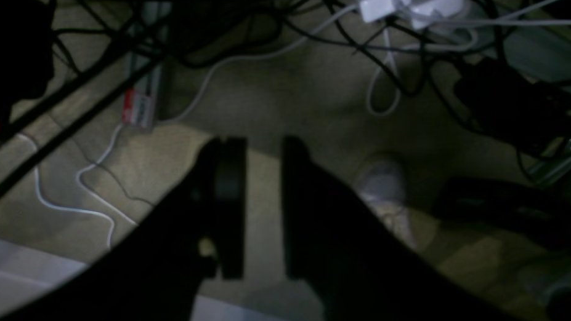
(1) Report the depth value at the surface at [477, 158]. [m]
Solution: It's roughly 0.795 m from the lens.
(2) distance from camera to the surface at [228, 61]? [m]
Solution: Roughly 0.653 m.
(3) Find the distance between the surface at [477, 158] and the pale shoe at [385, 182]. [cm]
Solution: My estimate is 23.2 cm.
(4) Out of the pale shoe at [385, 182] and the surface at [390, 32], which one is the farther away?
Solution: The farther one is the pale shoe at [385, 182].
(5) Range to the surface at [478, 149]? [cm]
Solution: It's about 78.1 cm away.
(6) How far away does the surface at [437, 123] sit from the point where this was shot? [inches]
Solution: About 29.2 in from the camera.
